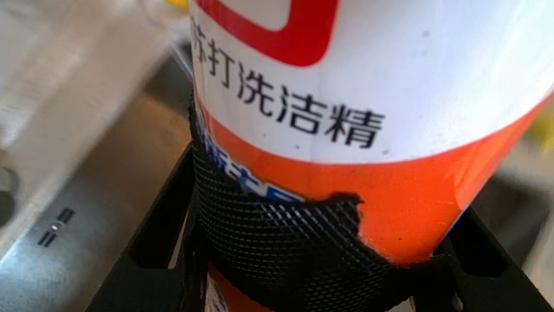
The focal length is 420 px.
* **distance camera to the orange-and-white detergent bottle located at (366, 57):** 5cm.
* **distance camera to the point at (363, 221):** 7cm.
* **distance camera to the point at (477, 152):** 6cm.
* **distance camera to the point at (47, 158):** 45cm.
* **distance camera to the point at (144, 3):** 53cm.
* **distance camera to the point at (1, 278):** 42cm.
